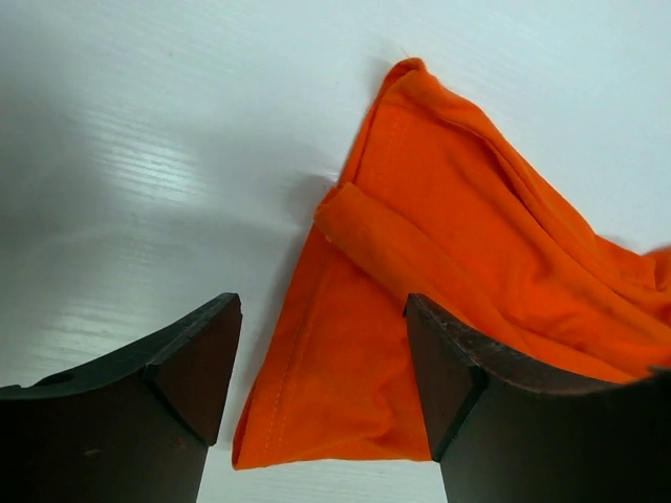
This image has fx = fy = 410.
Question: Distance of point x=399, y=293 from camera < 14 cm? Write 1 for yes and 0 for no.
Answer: 0

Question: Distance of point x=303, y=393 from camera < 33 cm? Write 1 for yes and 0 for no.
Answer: 1

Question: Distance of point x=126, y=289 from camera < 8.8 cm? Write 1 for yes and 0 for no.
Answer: 0

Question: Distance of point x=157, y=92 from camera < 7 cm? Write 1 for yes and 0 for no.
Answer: 0

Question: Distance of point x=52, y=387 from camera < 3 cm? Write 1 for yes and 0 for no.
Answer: 0

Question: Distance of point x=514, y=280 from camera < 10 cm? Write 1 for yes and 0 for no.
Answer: 0

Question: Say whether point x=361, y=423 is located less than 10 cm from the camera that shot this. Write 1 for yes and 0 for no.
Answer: 0

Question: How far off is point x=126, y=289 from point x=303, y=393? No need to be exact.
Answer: I'd say 10 cm.

